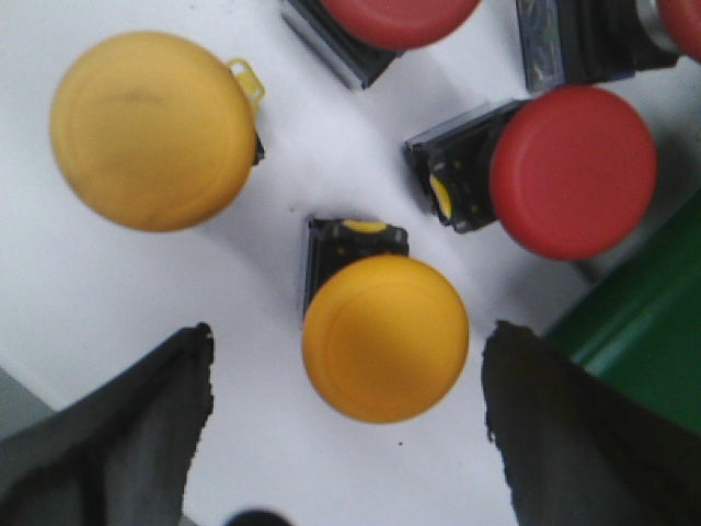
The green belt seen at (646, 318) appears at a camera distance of 13.6 cm.
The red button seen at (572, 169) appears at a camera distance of 11.8 cm.
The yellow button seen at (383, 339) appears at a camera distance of 11.7 cm.
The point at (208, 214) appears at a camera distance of 11.0 cm.
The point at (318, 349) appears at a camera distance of 11.7 cm.
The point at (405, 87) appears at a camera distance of 18.5 cm.
